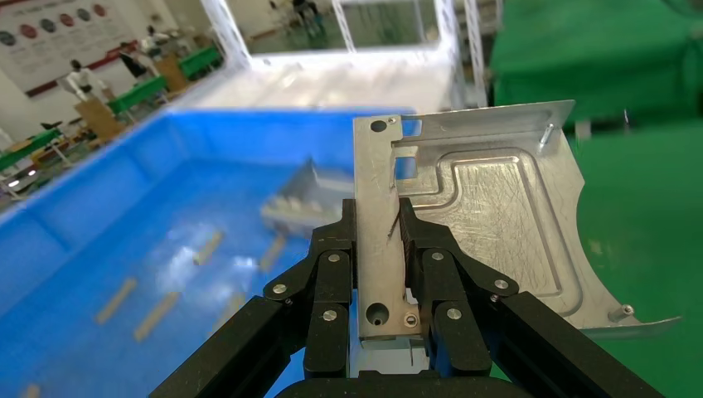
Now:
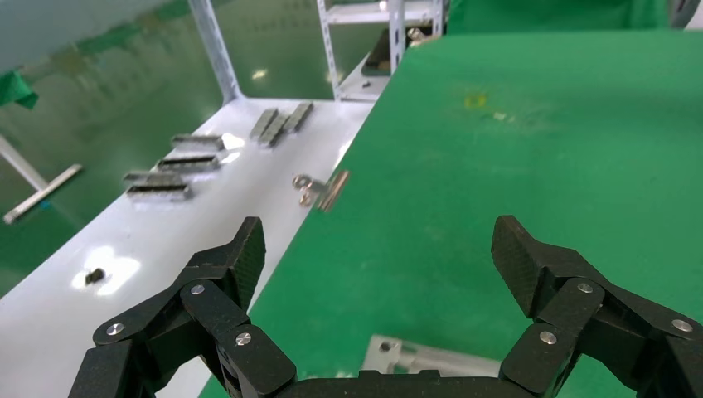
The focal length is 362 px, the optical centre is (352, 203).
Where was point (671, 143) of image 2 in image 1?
out of view
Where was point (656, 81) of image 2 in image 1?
out of view
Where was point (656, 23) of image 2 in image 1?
out of view
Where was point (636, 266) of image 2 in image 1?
out of view
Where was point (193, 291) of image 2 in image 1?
on the gripper
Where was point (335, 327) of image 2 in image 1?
out of view
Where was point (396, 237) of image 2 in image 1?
out of view
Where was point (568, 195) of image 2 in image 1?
out of view
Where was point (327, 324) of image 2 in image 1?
out of view
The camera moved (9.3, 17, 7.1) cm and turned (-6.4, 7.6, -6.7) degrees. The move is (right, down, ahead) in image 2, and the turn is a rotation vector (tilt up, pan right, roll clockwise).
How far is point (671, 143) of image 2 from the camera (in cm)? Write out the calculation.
Same point in image 1: out of view, so can't triangulate
Depth by eye ≈ 45.0 cm
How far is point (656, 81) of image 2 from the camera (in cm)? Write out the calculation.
Same point in image 1: out of view, so can't triangulate
Depth by eye ≈ 55.5 cm
